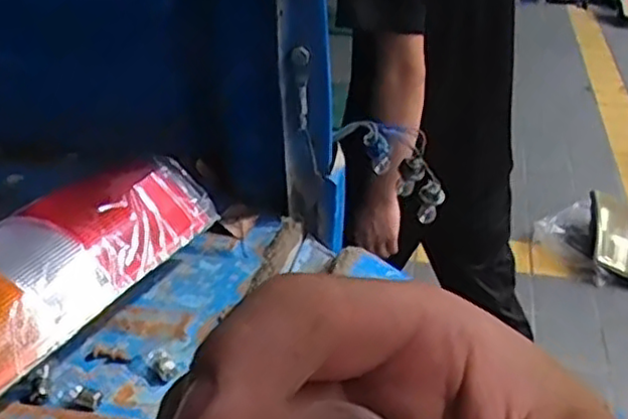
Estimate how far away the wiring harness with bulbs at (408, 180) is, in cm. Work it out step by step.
Edge pixels: (339, 127), (435, 219)
Actual size ≈ 17.7 cm
Size in the image = √((435 - 339)² + (219 - 127)²) = 133 px
Focal length ≈ 700 px
Distance from the camera = focal length × actual size / size in the image = 700 × 17.7 / 133 = 93.2 cm
